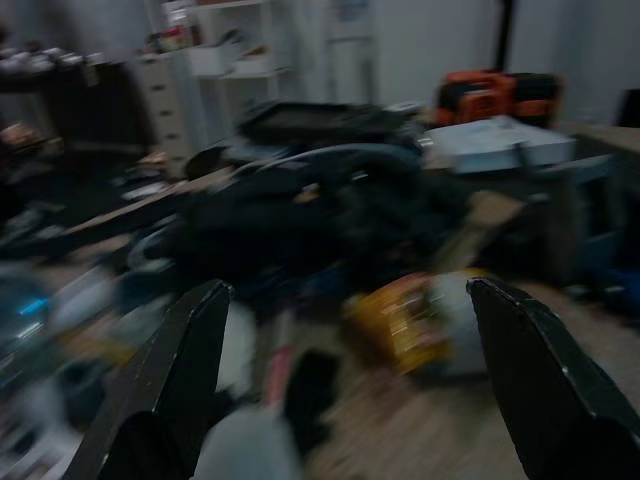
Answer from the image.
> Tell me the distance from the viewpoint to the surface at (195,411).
The surface at (195,411) sits about 0.079 m away.
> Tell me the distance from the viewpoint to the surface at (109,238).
The surface at (109,238) sits about 0.427 m away.
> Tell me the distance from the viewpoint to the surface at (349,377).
The surface at (349,377) sits about 0.282 m away.
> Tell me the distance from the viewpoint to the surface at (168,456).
The surface at (168,456) sits about 0.069 m away.
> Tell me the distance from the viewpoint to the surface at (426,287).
The surface at (426,287) sits about 0.275 m away.
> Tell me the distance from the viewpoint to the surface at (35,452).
The surface at (35,452) sits about 0.239 m away.
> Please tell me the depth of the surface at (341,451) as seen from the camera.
About 0.240 m from the camera.
